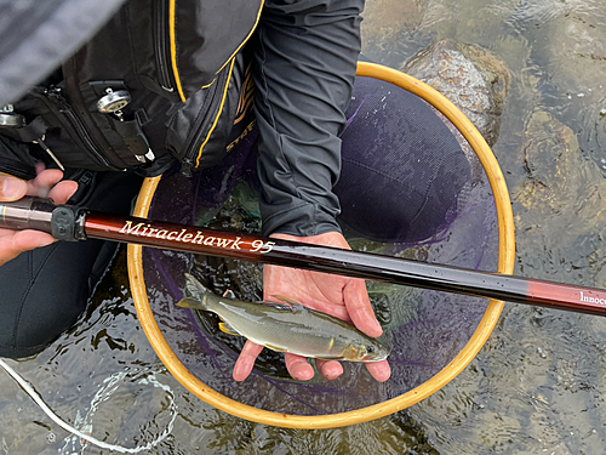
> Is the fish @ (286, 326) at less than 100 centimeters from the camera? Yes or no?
yes
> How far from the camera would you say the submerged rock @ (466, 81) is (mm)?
743 millimeters, roughly.
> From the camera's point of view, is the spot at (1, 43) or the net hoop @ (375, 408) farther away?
The net hoop @ (375, 408), it's more distant.
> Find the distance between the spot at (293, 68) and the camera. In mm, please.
Around 525 millimeters.
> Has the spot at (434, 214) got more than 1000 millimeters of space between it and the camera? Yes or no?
no
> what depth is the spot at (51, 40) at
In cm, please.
The spot at (51, 40) sits about 31.2 centimeters away.
